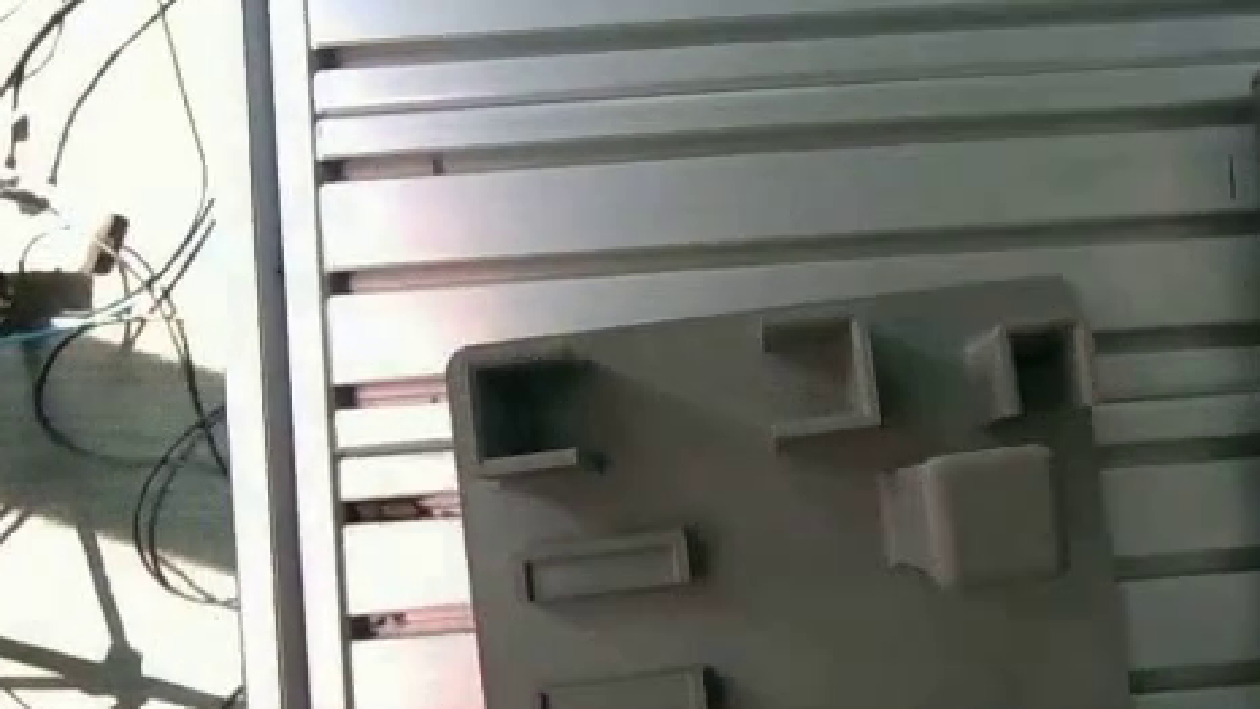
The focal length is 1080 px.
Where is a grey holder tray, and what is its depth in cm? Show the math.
Position in the image: (793, 580)
Opposite edges: (483, 660), (1114, 584)
Size in pixels = sqrt((1114 - 483)**2 + (660 - 584)**2) = 636 px
Physical size ~ 21.5 cm
Distance from the camera = focal length * physical size / size in pixels = 1080 * 21.5 / 636 = 36.5 cm
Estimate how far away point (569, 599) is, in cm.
35.7
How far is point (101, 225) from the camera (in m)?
1.184
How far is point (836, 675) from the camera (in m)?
0.361
